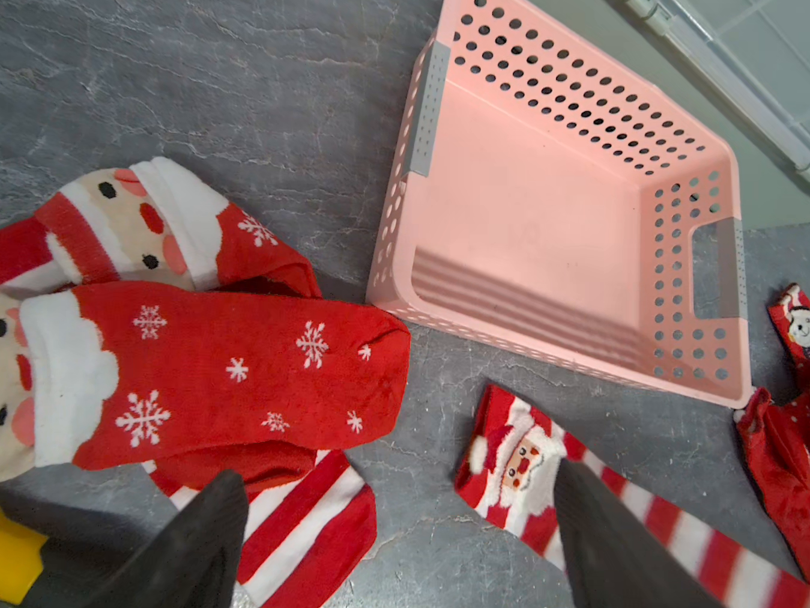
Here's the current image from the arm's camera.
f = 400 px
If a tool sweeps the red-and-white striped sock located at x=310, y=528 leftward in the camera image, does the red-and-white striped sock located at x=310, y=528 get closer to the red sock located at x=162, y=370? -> yes
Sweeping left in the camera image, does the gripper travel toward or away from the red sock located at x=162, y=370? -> toward
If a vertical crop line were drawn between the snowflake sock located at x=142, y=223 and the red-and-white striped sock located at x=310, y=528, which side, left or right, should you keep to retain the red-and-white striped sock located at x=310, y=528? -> right
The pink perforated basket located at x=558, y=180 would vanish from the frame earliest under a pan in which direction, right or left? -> left
